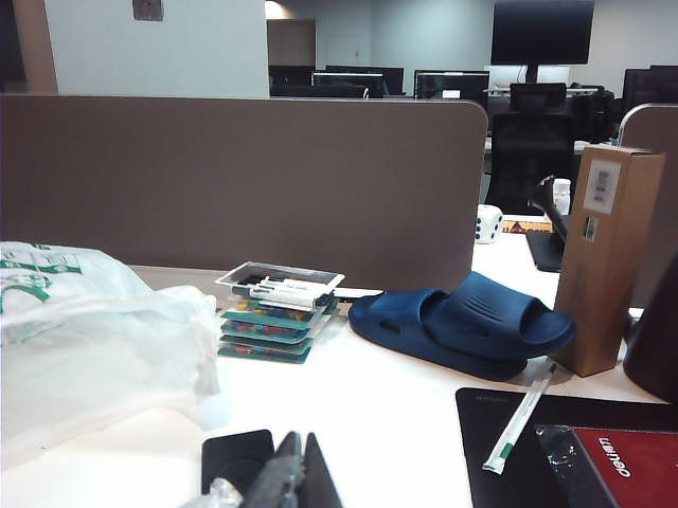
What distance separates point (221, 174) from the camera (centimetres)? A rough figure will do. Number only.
81
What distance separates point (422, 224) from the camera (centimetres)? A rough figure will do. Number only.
80
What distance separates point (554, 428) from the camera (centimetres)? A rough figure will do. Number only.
53
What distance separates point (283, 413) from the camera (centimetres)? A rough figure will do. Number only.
56
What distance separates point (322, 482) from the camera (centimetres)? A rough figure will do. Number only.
8
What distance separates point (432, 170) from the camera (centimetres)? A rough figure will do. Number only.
77
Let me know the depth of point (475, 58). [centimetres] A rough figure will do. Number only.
538
